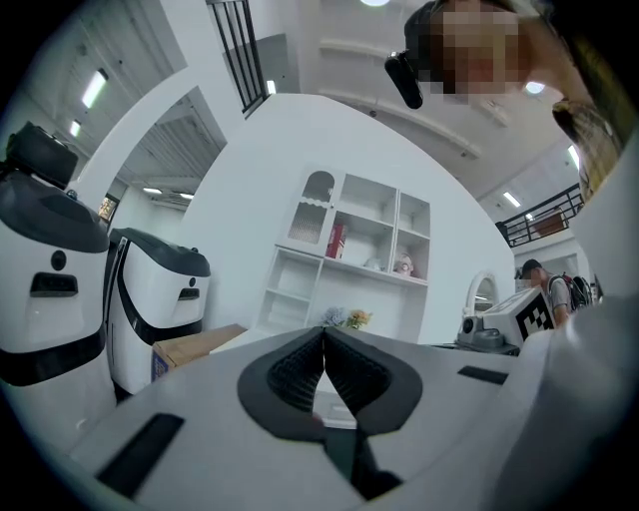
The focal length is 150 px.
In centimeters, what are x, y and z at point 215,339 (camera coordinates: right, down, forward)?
(-52.5, 43.1, 60.1)

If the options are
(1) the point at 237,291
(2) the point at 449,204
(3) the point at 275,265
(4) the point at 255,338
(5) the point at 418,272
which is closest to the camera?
(4) the point at 255,338

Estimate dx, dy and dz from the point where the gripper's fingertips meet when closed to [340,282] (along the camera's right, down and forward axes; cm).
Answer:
(13.9, 15.7, 95.2)

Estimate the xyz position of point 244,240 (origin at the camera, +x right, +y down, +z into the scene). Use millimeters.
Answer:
(-596, -107, 1101)

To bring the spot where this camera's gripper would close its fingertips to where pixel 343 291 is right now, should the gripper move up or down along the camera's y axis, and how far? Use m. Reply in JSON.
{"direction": "down", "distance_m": 0.220}

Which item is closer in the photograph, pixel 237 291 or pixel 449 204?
pixel 237 291

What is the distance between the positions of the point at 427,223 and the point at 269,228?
47.01 inches

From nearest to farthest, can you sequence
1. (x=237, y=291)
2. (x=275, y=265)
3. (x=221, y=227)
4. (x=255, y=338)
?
(x=255, y=338)
(x=275, y=265)
(x=237, y=291)
(x=221, y=227)

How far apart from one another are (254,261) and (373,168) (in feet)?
4.51

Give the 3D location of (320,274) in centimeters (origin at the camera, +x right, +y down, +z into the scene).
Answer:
(0.3, 15.3, 106.9)

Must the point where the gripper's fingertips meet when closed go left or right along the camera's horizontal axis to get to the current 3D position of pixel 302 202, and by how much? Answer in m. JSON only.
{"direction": "left", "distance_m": 0.124}

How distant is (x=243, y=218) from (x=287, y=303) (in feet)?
2.53

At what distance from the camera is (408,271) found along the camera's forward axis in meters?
0.96

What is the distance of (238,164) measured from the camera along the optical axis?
50.47 inches

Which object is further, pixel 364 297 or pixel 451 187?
pixel 451 187

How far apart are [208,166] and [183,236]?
6.262 ft

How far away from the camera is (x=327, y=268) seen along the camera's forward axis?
107.9cm

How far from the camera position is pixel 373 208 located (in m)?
1.20

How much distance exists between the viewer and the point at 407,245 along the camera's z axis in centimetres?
106.9

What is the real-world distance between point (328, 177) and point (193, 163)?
283.7cm

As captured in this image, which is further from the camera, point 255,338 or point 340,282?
point 340,282

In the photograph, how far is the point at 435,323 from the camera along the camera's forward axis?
1.00 meters

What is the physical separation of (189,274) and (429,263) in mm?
1423

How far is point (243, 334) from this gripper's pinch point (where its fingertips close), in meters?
0.74

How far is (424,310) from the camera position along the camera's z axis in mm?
800

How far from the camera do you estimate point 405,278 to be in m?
0.83

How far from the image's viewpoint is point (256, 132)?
1405 mm
